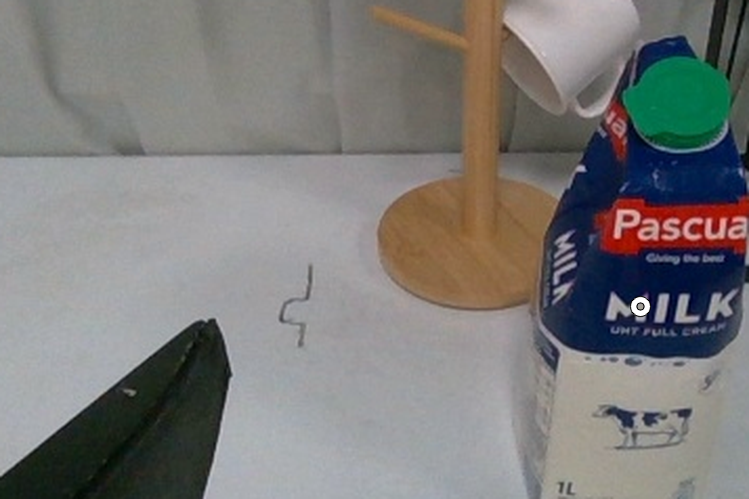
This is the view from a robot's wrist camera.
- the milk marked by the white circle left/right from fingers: right by 48 mm
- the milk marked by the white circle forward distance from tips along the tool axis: 144 mm
